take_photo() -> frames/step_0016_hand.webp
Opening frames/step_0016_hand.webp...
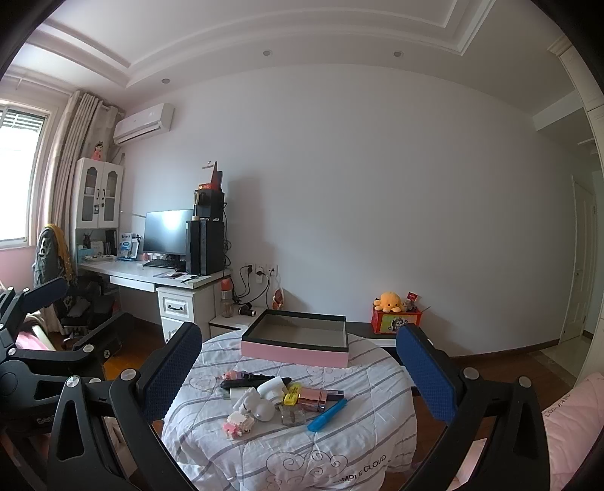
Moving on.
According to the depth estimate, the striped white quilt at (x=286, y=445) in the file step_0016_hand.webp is 28 cm from the camera.
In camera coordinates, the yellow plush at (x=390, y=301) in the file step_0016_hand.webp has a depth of 142 cm.
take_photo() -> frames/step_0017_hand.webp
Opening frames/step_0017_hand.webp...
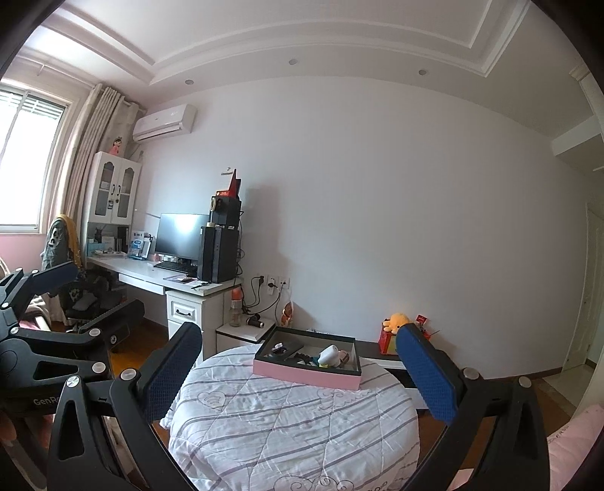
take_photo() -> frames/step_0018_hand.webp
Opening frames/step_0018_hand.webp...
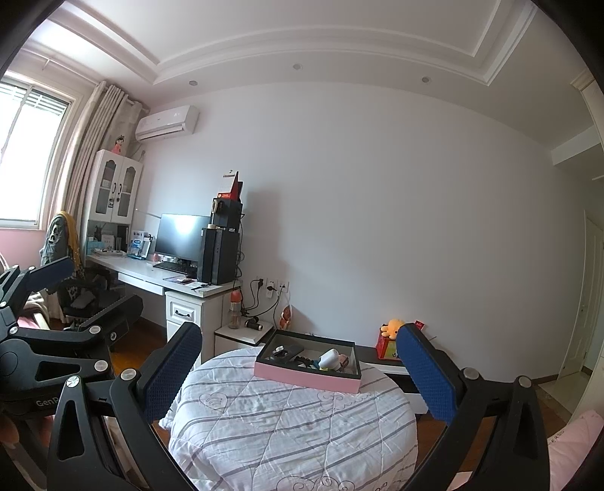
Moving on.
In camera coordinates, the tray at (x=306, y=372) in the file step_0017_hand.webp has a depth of 54 cm.
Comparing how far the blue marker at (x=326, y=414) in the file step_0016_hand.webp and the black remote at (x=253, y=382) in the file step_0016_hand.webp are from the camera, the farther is the black remote.
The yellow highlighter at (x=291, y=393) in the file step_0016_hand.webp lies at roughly 40 cm from the camera.
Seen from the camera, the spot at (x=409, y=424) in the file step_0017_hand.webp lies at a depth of 37 cm.
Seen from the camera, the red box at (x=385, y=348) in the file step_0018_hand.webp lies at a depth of 138 cm.
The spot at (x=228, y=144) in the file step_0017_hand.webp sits 181 cm from the camera.
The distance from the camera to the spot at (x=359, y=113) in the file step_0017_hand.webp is 159 cm.
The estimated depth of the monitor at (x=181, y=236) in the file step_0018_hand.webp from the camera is 172 cm.
